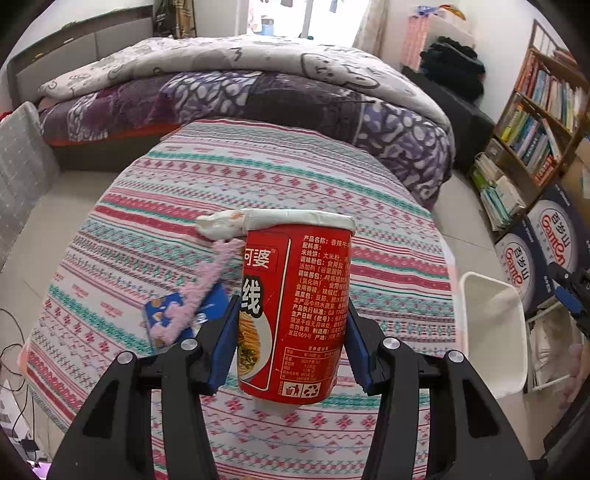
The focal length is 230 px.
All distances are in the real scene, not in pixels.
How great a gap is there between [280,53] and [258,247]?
615 millimetres

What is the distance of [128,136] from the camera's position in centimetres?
52.2

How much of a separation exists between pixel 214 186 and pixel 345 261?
0.30 meters

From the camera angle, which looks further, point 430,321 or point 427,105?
point 427,105

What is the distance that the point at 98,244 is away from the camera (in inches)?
9.94

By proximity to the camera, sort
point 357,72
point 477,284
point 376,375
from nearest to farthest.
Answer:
1. point 376,375
2. point 477,284
3. point 357,72

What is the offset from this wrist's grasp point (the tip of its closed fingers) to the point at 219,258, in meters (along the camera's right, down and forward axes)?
(-0.076, -0.020, 0.106)

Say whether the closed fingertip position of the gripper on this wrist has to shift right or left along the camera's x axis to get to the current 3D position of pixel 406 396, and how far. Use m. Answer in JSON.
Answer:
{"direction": "right", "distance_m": 0.034}

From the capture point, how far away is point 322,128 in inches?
18.56

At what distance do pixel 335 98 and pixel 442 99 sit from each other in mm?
1208

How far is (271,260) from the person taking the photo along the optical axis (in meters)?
0.09

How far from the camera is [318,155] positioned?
409 mm

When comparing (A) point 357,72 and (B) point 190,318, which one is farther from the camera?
(A) point 357,72

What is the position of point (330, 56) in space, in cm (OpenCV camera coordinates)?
(11.5, -54.6, 48.4)

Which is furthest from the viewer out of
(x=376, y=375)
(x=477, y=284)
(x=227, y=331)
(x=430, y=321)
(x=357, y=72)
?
(x=357, y=72)

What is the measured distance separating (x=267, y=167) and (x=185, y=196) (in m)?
0.14

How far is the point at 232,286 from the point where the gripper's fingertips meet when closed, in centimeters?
13.9

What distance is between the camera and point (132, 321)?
0.21m

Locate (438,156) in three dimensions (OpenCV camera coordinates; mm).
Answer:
(368, -221, 447)

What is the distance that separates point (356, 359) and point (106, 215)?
39.9 centimetres

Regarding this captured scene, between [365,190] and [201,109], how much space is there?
439 millimetres

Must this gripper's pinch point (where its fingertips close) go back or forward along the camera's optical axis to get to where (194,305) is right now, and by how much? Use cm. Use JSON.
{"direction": "forward", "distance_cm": 7.7}

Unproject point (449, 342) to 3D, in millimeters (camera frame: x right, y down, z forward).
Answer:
(217, 133, 233)

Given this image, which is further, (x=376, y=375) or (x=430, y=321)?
(x=430, y=321)

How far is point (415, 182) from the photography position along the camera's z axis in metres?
0.49

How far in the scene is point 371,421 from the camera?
179mm

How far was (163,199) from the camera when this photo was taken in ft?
1.02
